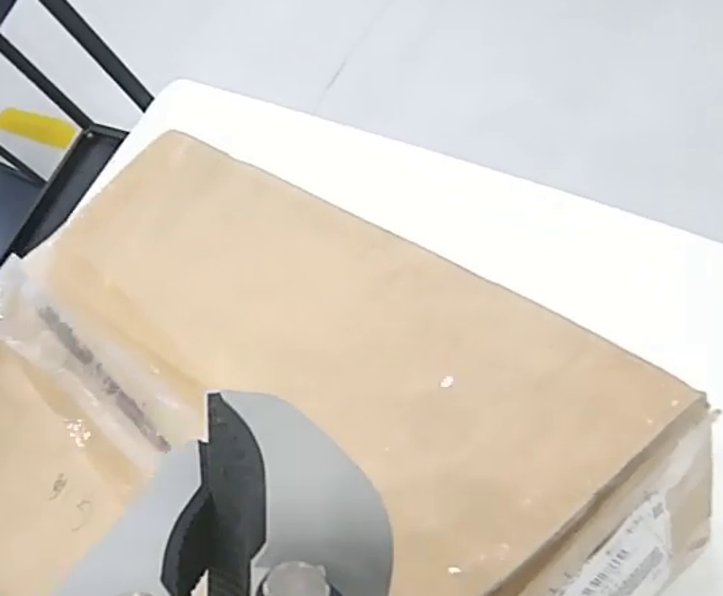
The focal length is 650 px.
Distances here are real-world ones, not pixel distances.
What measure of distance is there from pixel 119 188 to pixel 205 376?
0.515ft

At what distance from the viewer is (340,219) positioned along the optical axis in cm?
28.1

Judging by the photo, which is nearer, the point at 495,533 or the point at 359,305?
the point at 495,533

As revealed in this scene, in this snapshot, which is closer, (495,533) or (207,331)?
(495,533)

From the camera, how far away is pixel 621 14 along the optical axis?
1332mm

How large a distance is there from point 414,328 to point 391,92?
134.8cm

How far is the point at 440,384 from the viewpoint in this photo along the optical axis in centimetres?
21.9

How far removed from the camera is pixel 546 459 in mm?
191

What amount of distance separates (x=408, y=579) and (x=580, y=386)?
76 mm

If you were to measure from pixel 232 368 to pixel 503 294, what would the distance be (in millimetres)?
105

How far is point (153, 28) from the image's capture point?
7.249 ft

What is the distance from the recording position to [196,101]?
27.03 inches

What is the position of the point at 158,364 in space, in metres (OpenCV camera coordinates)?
(-0.087, 0.031, 0.269)

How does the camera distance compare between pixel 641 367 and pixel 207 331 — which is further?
pixel 207 331

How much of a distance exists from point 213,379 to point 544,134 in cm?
112.6

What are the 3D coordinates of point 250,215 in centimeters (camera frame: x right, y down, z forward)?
(-5.2, -3.4, 30.5)

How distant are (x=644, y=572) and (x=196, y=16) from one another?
2.170 metres

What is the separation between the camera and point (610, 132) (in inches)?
47.76

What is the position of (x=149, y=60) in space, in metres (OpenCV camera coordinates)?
(-0.681, -0.741, 2.120)

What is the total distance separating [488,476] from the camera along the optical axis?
194 millimetres

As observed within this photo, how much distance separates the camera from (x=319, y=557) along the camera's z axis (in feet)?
0.277
